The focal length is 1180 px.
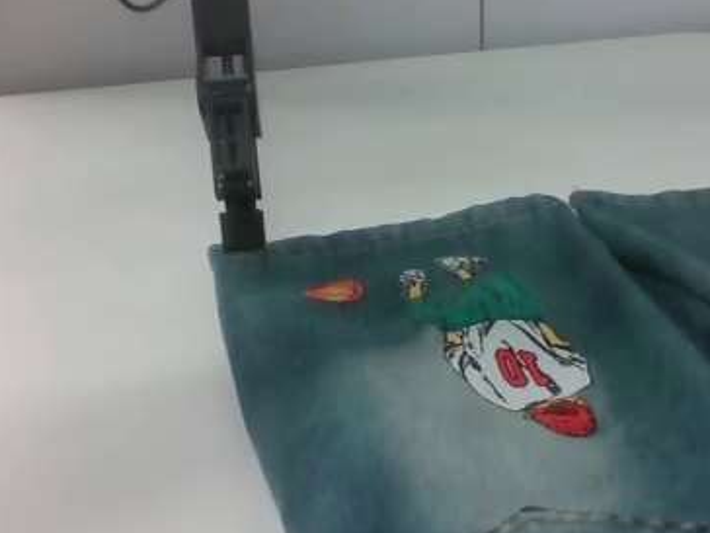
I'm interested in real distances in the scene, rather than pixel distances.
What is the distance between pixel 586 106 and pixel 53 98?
0.385 metres

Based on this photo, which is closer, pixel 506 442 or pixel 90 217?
pixel 506 442

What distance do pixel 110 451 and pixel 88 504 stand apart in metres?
0.032

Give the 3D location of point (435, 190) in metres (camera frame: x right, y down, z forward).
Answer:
(0.047, -0.044, 0.678)

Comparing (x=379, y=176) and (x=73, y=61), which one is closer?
(x=379, y=176)

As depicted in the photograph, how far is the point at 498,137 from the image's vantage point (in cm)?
75.5

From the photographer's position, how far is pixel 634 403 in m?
0.453

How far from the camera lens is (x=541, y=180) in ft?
2.238

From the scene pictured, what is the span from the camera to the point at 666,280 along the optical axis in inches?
21.43

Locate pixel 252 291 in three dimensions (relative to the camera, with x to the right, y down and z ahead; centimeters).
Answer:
(-4.8, 1.2, 56.0)

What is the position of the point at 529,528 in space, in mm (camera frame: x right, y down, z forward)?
(57, 86, 388)

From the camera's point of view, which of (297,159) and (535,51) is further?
(535,51)

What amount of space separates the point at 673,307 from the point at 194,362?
214 mm

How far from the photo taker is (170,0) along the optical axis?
88.9 centimetres

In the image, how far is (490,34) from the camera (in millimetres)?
945

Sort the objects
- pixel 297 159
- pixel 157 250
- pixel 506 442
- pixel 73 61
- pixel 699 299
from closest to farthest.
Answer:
pixel 506 442, pixel 699 299, pixel 157 250, pixel 297 159, pixel 73 61

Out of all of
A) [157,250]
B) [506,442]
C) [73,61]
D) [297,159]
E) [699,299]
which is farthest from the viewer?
[73,61]

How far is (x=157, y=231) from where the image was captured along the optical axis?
25.52 inches

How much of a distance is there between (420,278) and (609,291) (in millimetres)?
90

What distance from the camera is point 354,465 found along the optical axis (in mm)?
424

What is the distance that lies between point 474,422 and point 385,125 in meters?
0.377

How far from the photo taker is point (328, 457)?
16.87 inches

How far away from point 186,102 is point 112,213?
20.9cm
